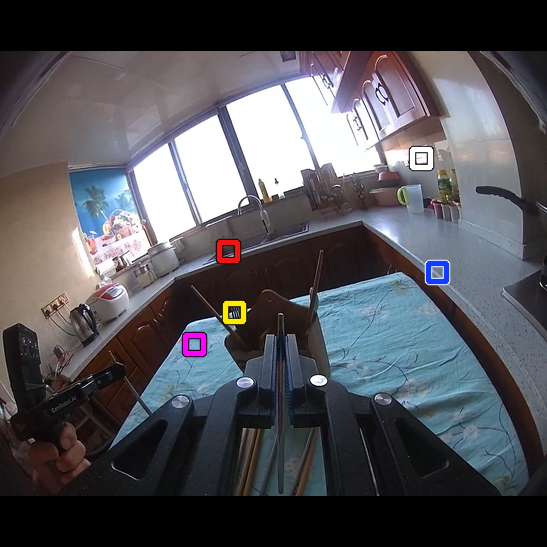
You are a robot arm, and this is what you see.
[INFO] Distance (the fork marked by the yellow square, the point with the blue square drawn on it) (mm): 482
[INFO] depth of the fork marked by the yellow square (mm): 365
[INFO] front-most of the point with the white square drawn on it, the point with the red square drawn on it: point with the white square drawn on it
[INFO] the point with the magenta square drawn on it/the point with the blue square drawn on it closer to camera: point with the blue square drawn on it
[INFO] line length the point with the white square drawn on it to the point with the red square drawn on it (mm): 1596
